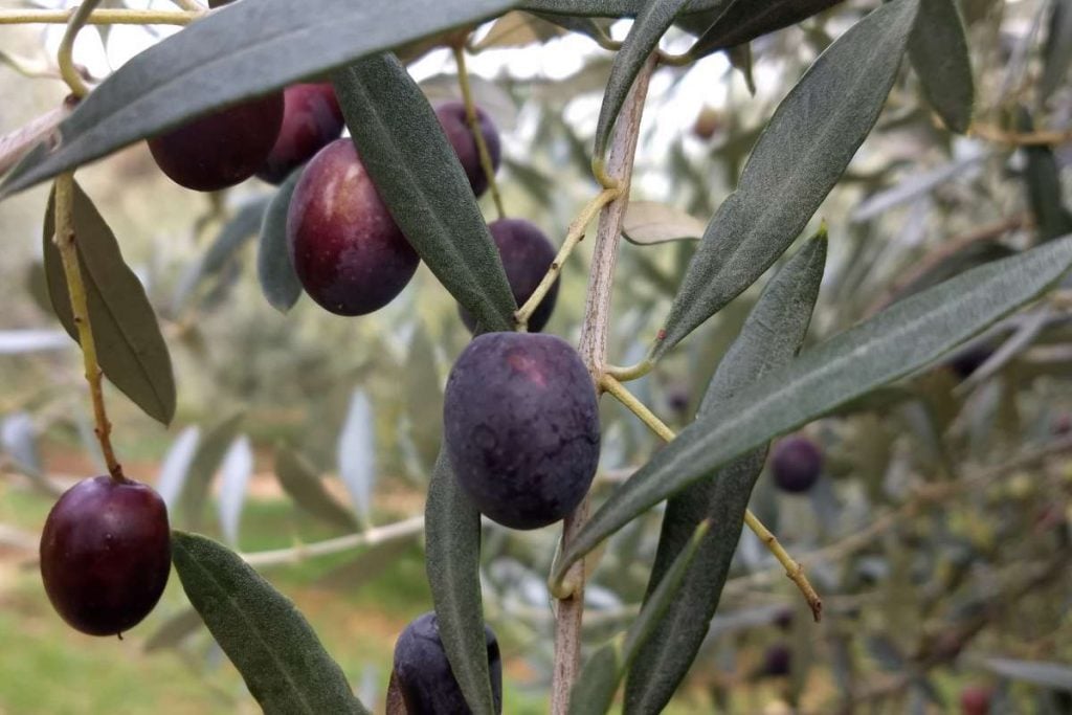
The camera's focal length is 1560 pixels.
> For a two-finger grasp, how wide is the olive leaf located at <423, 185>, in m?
0.010 m
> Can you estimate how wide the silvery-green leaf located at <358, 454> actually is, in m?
0.009 m
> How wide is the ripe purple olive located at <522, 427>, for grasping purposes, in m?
0.017 m
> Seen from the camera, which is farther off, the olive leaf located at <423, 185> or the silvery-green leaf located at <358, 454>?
the silvery-green leaf
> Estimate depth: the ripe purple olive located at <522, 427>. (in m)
0.168 m
